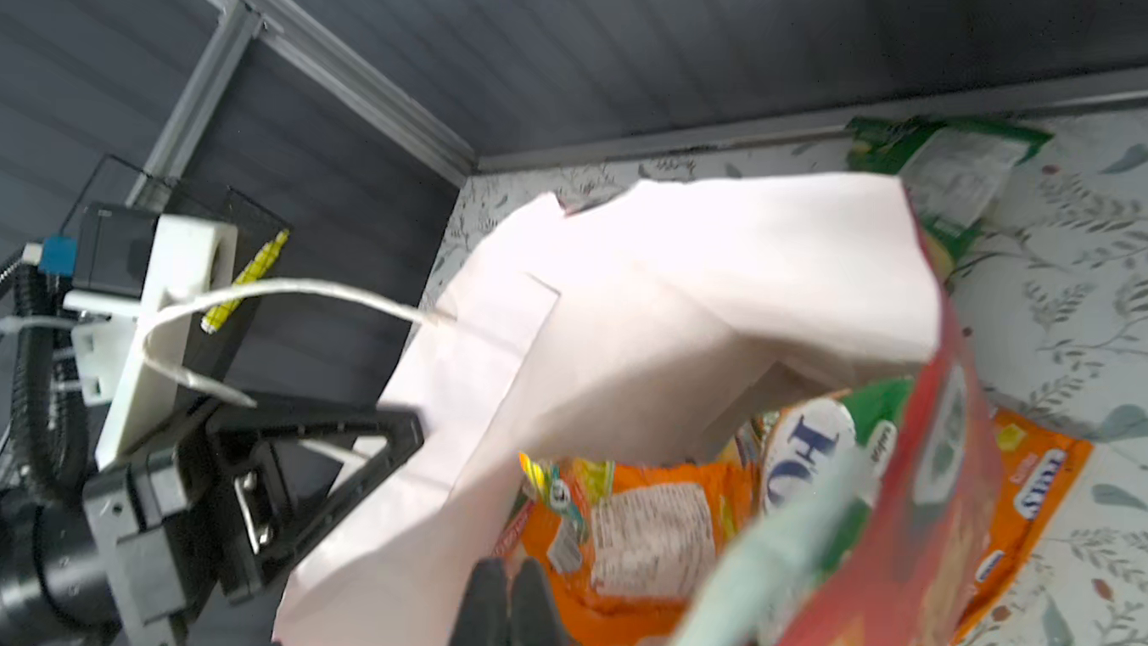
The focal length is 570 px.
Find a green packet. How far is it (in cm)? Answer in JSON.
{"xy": [955, 159], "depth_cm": 40.2}
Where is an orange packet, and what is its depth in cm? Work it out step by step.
Pixel: (1045, 456)
Opposite edges: (962, 640), (1044, 429)
Span in the image = sqrt((1044 - 962)^2 + (640 - 429)^2) = 226 px
Real span: about 12.9 cm
Depth = focal length * real span / span in the image = 570 * 12.9 / 226 = 32.5 cm
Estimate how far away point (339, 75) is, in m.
0.748
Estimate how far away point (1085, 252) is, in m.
0.378
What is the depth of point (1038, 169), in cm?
41.3
